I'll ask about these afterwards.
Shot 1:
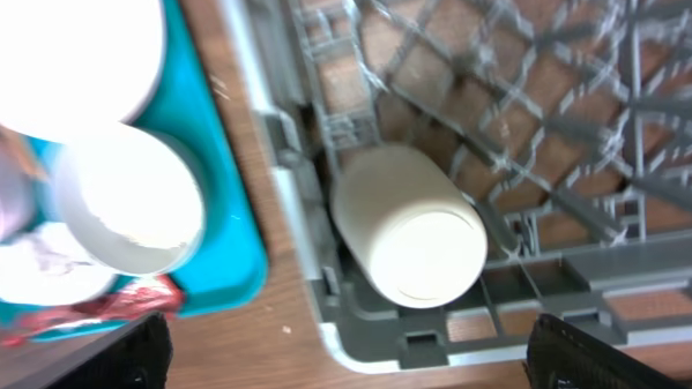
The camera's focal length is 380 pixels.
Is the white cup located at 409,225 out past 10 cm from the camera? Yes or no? yes
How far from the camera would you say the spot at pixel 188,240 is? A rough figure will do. about 31 cm
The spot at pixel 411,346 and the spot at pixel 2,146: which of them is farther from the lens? the spot at pixel 2,146
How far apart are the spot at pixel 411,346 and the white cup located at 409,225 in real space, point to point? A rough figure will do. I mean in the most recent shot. about 11 cm
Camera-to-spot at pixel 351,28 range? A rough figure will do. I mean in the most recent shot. about 25 cm
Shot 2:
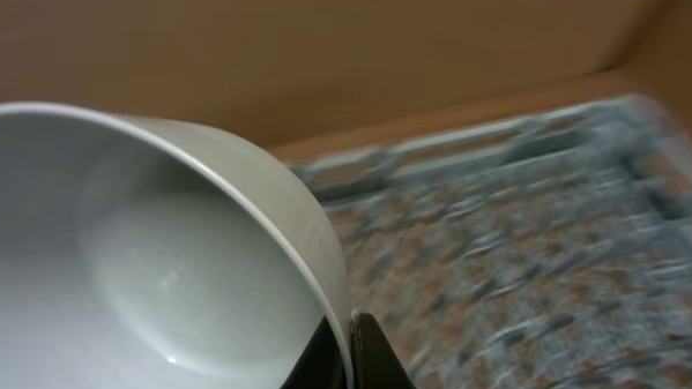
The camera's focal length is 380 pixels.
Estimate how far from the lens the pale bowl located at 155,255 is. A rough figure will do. about 12 cm
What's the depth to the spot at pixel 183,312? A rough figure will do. about 12 cm
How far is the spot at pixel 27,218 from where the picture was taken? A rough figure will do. about 10 cm
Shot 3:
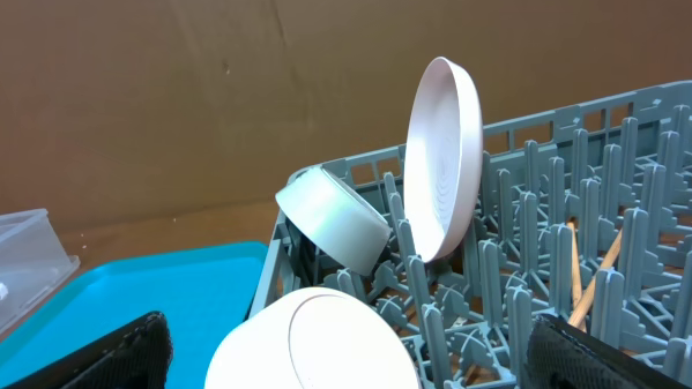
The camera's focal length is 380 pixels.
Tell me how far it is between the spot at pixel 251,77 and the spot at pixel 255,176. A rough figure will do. about 17 cm
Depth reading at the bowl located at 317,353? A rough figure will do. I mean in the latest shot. about 18 cm
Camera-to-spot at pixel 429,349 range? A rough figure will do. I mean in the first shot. about 23 cm
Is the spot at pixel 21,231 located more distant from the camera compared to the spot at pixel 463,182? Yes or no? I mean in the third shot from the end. yes
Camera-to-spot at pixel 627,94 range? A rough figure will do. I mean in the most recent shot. about 42 cm
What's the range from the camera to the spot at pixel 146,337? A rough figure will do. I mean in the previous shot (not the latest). about 13 cm
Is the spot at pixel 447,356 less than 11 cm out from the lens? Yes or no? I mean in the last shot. no
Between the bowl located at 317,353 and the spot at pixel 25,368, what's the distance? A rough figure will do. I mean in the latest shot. about 41 cm
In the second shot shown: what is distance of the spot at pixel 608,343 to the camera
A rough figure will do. about 39 cm
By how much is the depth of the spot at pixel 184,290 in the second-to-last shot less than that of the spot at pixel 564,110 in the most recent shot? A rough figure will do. 31 cm
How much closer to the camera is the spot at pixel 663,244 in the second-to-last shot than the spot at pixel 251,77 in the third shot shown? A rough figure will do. 15 cm
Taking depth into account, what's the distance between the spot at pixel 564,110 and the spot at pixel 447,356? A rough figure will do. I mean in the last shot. about 33 cm
